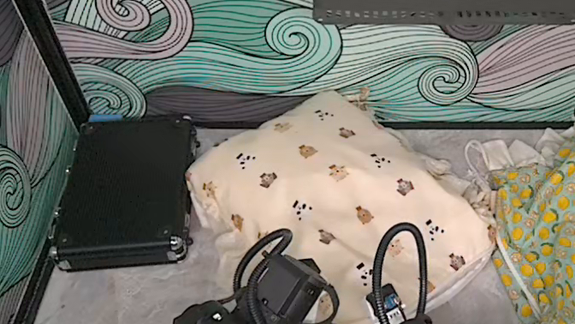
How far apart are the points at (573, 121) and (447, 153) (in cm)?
28.1
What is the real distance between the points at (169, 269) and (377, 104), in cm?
51.2
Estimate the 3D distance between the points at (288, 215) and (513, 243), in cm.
38.5
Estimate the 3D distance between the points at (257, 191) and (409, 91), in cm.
41.0
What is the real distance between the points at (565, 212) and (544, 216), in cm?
3.7
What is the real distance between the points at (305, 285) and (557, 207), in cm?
57.4
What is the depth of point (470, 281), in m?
0.988
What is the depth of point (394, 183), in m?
1.005
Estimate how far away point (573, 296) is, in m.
0.952
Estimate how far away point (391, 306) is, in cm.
74.7
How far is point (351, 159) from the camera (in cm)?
102.3
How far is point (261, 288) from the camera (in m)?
0.641
